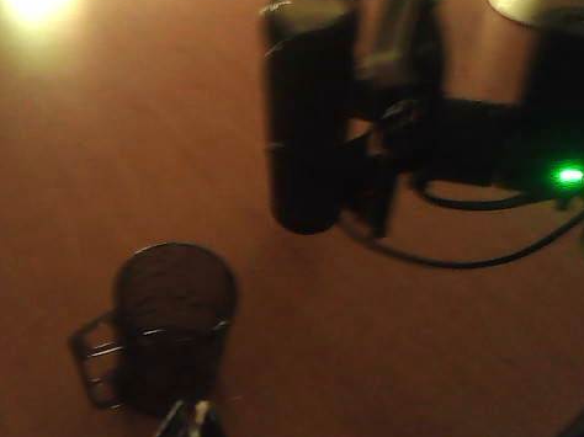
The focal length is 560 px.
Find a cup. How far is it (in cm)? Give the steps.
Position in the image: (176, 293)
Edges: (129, 405), (175, 243)
Size in the image = √((175 − 129)² + (405 − 243)²) = 168 px
Physical size ≈ 11.7 cm
Depth = focal length × physical size / size in the image = 560 × 11.7 / 168 = 39.0 cm
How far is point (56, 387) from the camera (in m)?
0.39
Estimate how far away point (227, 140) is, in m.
0.63
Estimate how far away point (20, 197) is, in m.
0.52
